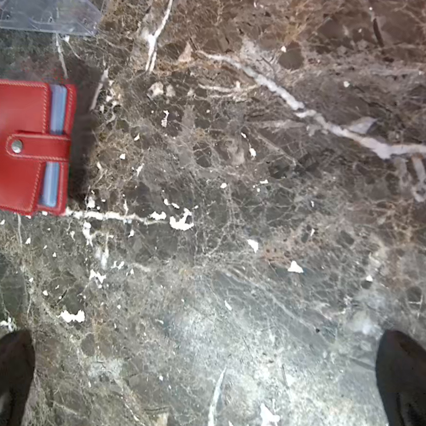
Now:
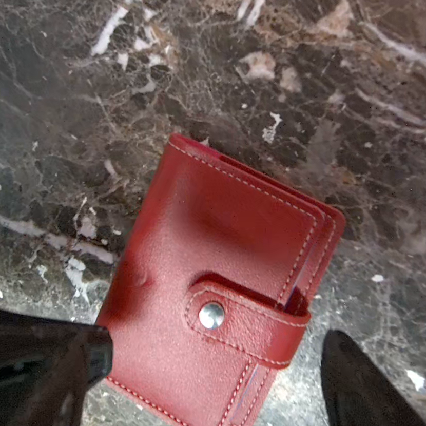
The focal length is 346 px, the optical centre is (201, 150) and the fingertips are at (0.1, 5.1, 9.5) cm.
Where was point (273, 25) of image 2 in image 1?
[160, 67]
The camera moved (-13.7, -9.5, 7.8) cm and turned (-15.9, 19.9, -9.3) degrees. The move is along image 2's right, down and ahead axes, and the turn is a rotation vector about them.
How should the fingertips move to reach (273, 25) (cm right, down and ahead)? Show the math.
Same point in image 1: (160, 67)
Lens distortion: small
With the camera's turn undone = (160, 67) rotated by (15.9, -19.9, 9.3) degrees = (40, -81)
Shift in x = 40 - 273 = -233 px
Pixels from centre = 40 - 201 = -161 px
Depth = (focal length * move right - pixels from centre * move ahead) / shift = (346 * (-13.7) - (-161) * 7.8) / (-233) = (-4740.2 - (-1255.8)) / (-233) = -3484.4 / (-233) = 15.0 cm
Right of the camera ≈ 3.1 cm
Down from the camera ≈ -5.0 cm
Offset = (right, down, depth) - fingertips = (3.1, -5.0, 15.0) - (0.1, 5.1, 9.5) = (3.0, -10.1, 5.5) cm
Between the fingers? no
